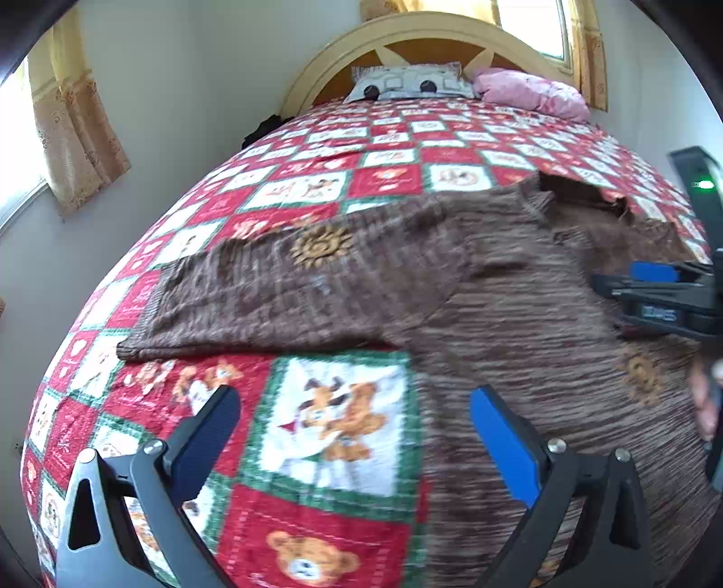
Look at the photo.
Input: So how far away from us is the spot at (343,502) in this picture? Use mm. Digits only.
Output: 101
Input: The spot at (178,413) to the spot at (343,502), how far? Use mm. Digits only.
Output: 113
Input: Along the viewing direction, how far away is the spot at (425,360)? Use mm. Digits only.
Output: 137
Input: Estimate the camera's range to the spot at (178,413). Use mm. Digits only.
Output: 139
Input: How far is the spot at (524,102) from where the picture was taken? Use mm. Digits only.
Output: 728
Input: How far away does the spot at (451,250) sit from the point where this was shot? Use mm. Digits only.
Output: 188
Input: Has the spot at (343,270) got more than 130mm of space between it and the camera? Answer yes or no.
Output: yes
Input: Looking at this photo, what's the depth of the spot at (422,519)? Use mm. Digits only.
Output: 89
